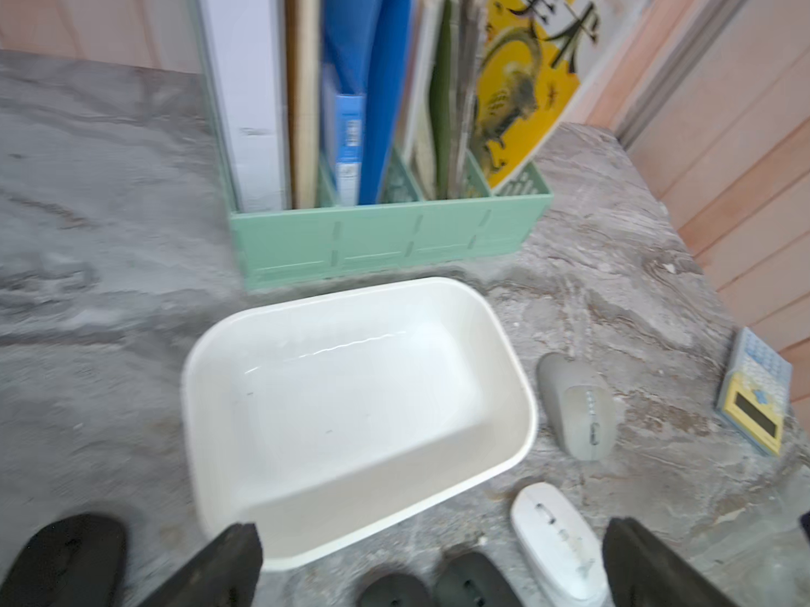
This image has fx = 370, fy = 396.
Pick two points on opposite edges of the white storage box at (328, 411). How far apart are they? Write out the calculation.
Real span ≈ 24.2 cm
Edge pixels: (191, 474), (503, 333)
Span in the image = √((503 - 191)² + (474 - 333)²) = 342 px
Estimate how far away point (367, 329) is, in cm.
34.3
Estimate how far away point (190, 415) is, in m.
0.230
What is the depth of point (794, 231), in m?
0.525
